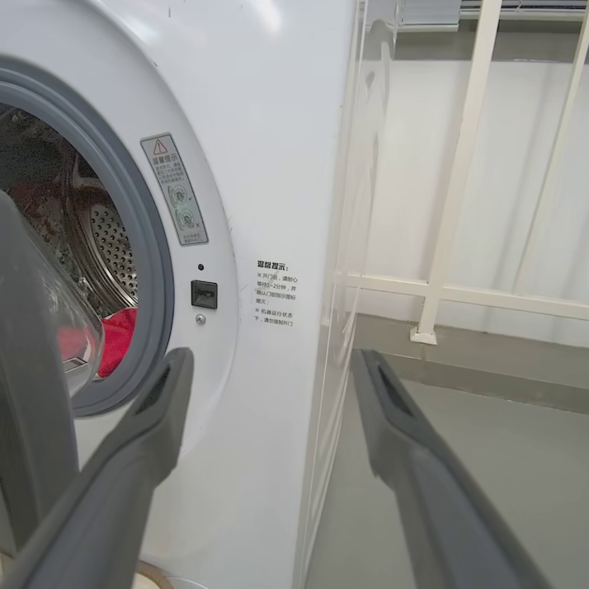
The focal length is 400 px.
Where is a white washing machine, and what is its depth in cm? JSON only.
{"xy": [181, 107], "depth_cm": 25.7}
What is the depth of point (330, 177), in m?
0.25
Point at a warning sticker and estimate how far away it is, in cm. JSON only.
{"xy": [159, 147], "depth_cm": 29.1}
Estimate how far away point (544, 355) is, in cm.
112.8
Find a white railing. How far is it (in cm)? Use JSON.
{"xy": [577, 309], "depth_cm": 104.8}
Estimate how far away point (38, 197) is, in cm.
70.3
